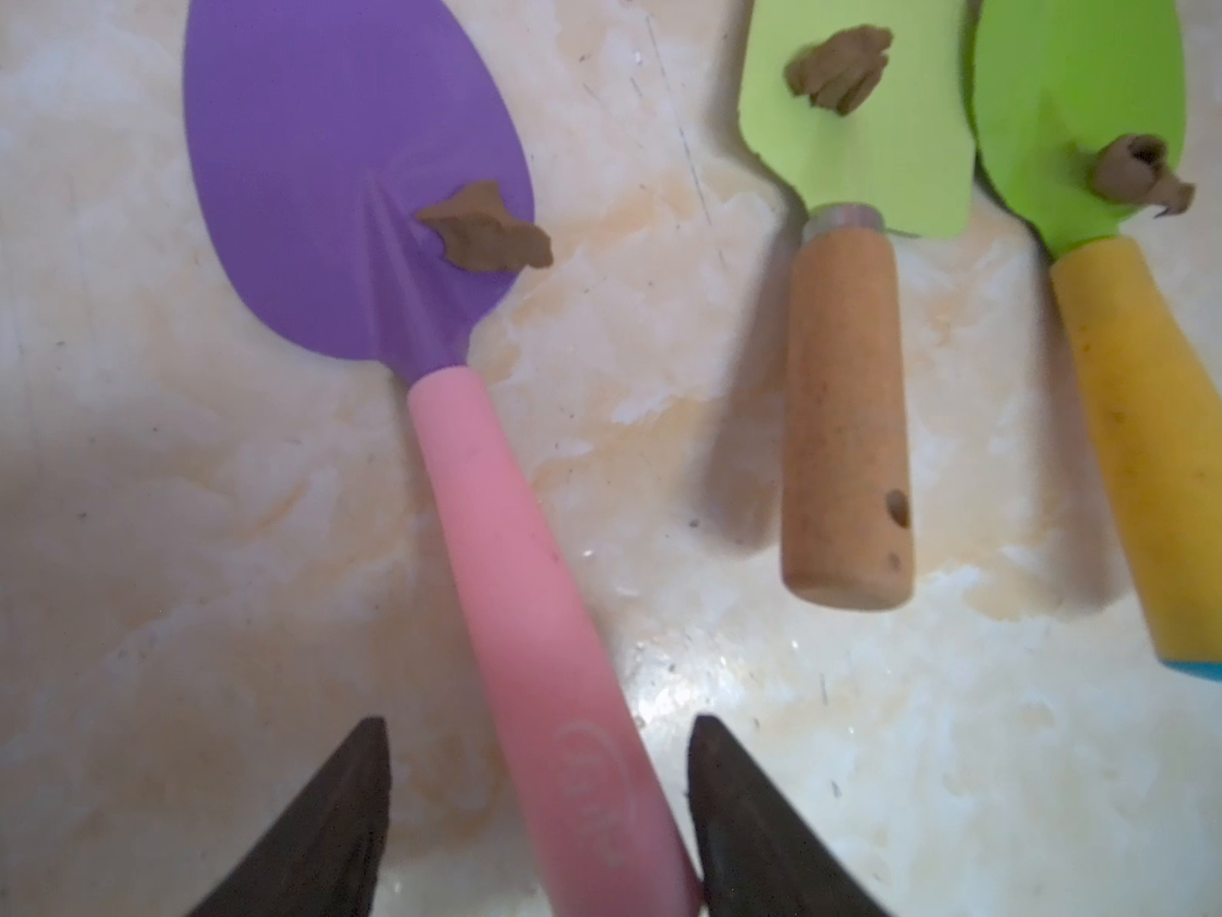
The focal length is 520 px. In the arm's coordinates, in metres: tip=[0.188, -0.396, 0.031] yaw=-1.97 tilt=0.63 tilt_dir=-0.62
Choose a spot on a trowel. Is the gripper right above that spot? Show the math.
Trowel: at (454, 413)
Where the gripper would land: (535, 745)
Offset right in the image ≈ -0.015 m
Offset up in the image ≈ 0.060 m
Image right, in the arm's axes = (cos(yaw), sin(yaw)) = (cos(-1.97), sin(-1.97)) = (-0.389, -0.921)
Image up, in the arm's axes = (-sin(yaw), cos(yaw)) = (0.921, -0.389)
Move = offset right * image right + offset up * image up = -0.015 * (-0.389, -0.921) + 0.060 * (0.921, -0.389) = (0.061, -0.010) m
New position = tip + move = (0.188, -0.396) + (0.061, -0.010) = (0.249, -0.406) m
Length of the move = sqrt(0.061^2 + (-0.010)^2) = 0.062 m
Lined up (within 0.02 m)? 0.062 >= 0.02, so no
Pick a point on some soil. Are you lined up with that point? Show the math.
Soil: at (482, 236)
Where the gripper would land: (535, 745)
Offset right in the image ≈ -0.010 m
Offset up in the image ≈ 0.099 m
Image right, in the arm's axes = (cos(yaw), sin(yaw)) = (cos(-1.97), sin(-1.97)) = (-0.389, -0.921)
Image up, in the arm's axes = (-sin(yaw), cos(yaw)) = (0.921, -0.389)
Move = offset right * image right + offset up * image up = -0.010 * (-0.389, -0.921) + 0.099 * (0.921, -0.389) = (0.095, -0.029) m
New position = tip + move = (0.188, -0.396) + (0.095, -0.029) = (0.283, -0.425) m
Length of the move = sqrt(0.095^2 + (-0.029)^2) = 0.099 m
Lined up (within 0.02 m)? 0.099 >= 0.02, so no
